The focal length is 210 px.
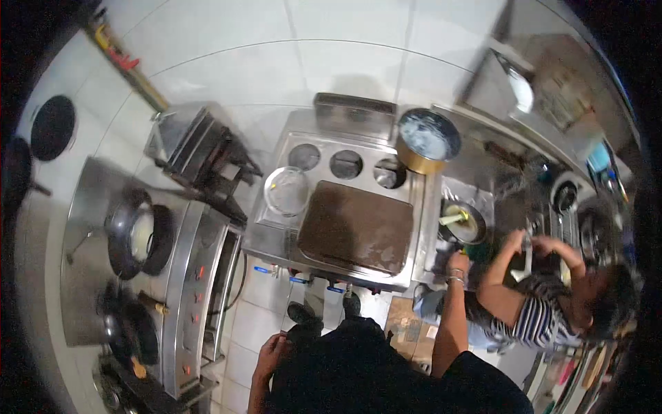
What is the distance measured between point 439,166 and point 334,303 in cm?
121.9

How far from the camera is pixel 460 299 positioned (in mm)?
472

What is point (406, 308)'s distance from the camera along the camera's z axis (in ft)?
4.628

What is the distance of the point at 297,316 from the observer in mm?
1451

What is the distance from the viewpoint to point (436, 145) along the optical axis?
0.697 metres

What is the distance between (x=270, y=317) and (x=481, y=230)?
154.4 centimetres

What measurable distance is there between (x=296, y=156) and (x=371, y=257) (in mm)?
659

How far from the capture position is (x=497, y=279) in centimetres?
49.5

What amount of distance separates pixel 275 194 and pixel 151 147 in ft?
2.564

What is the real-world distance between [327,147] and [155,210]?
0.957 metres

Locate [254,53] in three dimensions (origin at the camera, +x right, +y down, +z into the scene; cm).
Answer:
(-32.1, -74.8, 66.0)

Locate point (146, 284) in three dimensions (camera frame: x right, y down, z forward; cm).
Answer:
(-101.4, 33.9, 82.0)

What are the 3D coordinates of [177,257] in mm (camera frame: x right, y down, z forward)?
(-799, 175, 909)

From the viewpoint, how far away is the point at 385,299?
150.1 centimetres

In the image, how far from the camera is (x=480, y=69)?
1.450 feet

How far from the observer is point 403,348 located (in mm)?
1354

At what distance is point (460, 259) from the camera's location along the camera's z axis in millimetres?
555
